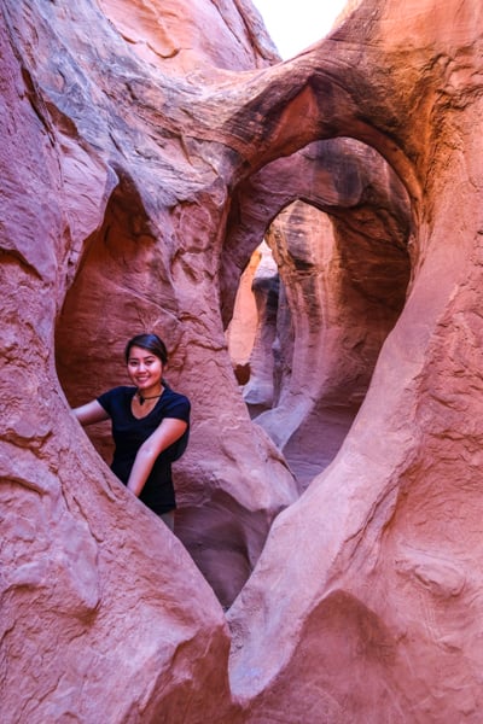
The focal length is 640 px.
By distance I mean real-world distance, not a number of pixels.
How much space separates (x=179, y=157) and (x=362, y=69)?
1.30 meters

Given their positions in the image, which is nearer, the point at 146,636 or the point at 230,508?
the point at 146,636

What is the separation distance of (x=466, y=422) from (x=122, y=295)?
1867 mm

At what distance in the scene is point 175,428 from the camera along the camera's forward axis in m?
2.35

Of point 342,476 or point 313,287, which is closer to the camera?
point 342,476

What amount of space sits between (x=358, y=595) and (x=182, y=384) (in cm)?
160

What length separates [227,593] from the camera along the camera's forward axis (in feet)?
12.4

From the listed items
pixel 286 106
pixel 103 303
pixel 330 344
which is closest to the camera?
pixel 103 303

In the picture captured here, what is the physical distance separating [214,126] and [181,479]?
95.4 inches

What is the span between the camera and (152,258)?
3643mm

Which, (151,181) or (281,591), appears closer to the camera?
(281,591)

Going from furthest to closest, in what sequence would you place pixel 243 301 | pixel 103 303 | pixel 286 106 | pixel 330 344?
pixel 243 301
pixel 330 344
pixel 286 106
pixel 103 303

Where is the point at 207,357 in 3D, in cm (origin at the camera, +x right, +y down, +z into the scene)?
(-21, -3, 385)

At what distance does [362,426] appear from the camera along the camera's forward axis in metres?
3.18

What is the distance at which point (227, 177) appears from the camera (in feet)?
14.4

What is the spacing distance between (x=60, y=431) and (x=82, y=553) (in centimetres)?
36

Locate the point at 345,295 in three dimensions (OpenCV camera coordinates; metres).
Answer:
(1.19, -0.76, 7.32)

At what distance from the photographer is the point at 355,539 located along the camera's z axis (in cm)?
277

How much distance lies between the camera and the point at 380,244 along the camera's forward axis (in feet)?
21.4

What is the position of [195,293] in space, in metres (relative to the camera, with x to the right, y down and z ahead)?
(-0.28, -0.41, 3.91)

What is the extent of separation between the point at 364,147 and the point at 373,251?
1135 millimetres

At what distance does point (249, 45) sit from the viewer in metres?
6.36

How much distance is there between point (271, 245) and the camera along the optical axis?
802 centimetres
